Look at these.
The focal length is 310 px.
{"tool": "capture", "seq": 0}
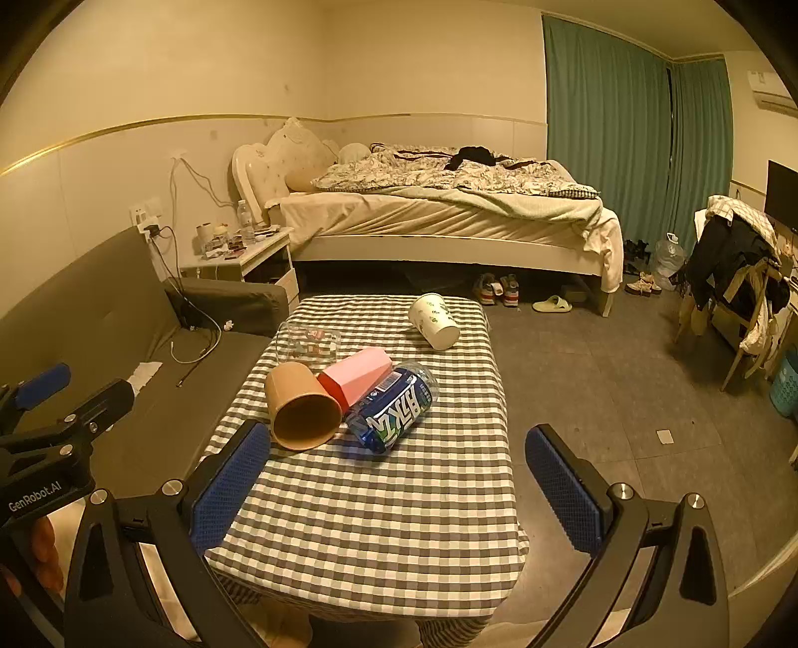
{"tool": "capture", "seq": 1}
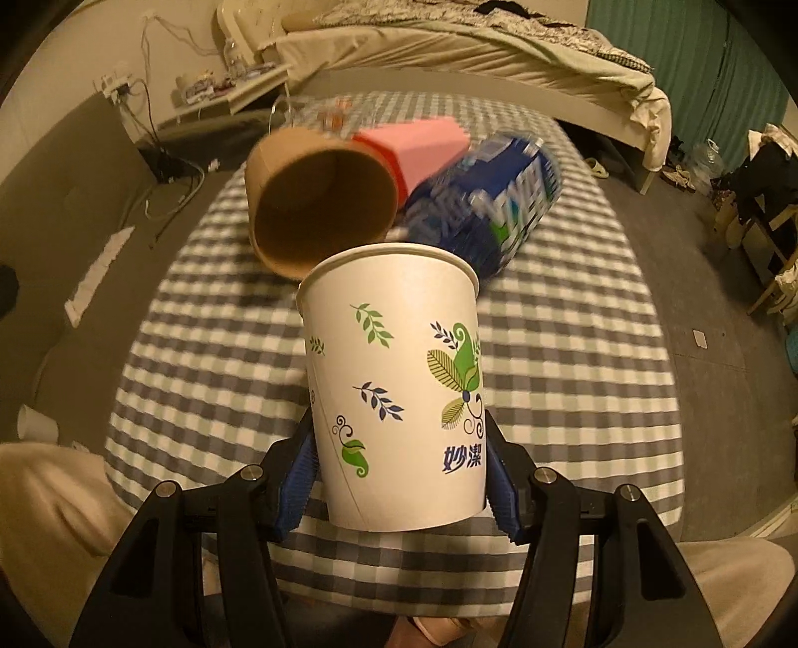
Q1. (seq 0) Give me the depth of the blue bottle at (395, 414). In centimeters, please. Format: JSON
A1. {"result_cm": 33.6}

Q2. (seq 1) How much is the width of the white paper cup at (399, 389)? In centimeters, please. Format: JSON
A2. {"result_cm": 5.3}

